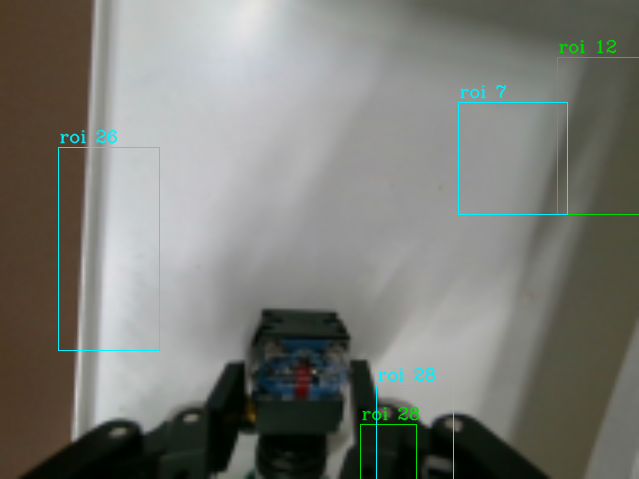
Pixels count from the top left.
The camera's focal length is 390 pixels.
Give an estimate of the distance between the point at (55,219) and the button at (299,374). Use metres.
0.122

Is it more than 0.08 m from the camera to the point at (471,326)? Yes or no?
Yes

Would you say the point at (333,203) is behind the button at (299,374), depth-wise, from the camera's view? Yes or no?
Yes

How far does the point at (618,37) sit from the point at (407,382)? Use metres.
0.176

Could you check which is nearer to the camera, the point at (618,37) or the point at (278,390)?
point at (278,390)

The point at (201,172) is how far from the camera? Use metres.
0.149

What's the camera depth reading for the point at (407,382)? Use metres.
0.181

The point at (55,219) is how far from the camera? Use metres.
0.162

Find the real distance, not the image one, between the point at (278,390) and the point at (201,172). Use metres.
0.086

